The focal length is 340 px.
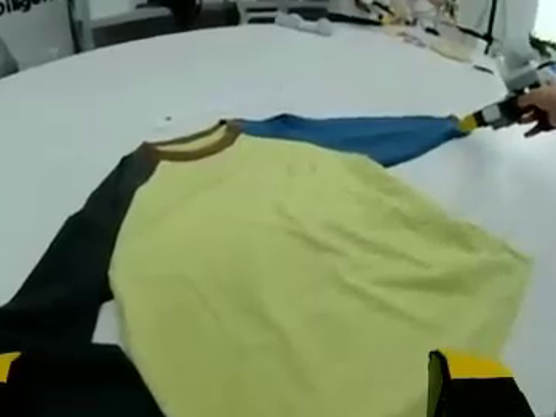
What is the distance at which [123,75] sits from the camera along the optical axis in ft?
2.06

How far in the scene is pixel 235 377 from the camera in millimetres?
204

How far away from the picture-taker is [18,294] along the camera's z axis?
0.21 meters

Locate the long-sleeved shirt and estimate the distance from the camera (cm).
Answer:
[304,304], 25.6 cm

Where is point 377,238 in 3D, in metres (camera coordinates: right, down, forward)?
(0.098, 0.029, 0.321)

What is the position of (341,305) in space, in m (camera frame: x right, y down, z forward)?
(0.051, 0.076, 0.258)

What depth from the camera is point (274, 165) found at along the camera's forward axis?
15.77 inches

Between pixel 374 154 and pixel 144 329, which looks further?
pixel 374 154

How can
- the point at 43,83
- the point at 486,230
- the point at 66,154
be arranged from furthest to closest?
1. the point at 43,83
2. the point at 66,154
3. the point at 486,230

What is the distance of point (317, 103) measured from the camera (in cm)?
56.9

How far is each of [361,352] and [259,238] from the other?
5.30 inches

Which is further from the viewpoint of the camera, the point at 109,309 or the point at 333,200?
the point at 333,200

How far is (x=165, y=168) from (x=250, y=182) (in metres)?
0.10

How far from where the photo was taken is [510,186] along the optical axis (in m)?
0.44

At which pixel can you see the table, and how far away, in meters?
(34, 144), 0.400 meters

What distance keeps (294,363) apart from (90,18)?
2.06 metres

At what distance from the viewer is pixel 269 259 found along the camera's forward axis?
0.29 m

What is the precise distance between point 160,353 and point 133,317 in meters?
0.04

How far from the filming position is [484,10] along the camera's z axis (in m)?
1.58
